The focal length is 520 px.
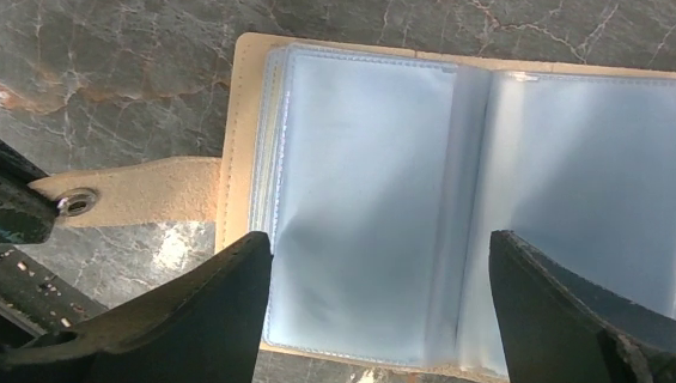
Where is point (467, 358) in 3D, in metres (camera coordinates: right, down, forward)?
(0.042, 0.054, 0.165)

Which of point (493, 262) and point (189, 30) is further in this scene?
point (189, 30)

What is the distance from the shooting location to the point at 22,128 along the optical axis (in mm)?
190

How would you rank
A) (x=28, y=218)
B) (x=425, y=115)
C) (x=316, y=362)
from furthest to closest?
(x=316, y=362) > (x=425, y=115) > (x=28, y=218)

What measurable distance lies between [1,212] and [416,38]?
0.401ft

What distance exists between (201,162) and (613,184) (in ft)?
0.42

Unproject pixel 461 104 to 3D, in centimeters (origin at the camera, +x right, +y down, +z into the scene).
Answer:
(3.8, -2.7, 15.5)

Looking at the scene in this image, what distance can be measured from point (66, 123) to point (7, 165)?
0.203 feet

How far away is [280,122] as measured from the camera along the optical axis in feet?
0.54

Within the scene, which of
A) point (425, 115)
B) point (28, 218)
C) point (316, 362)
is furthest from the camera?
point (316, 362)

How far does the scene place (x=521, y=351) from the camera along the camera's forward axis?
113mm

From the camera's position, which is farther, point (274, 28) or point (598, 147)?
point (274, 28)

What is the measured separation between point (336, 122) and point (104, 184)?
0.07 metres

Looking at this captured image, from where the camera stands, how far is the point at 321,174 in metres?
0.16

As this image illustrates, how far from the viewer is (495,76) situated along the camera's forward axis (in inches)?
6.09

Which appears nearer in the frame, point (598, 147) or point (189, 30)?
point (598, 147)

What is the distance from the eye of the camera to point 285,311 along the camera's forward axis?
170 mm

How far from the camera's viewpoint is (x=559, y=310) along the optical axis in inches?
3.45

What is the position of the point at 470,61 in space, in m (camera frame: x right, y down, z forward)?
(0.043, -0.042, 0.162)

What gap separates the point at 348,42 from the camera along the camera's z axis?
0.550 ft

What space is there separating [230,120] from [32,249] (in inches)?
3.43

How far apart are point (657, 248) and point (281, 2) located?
138 millimetres

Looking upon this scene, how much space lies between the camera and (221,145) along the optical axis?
7.01 inches
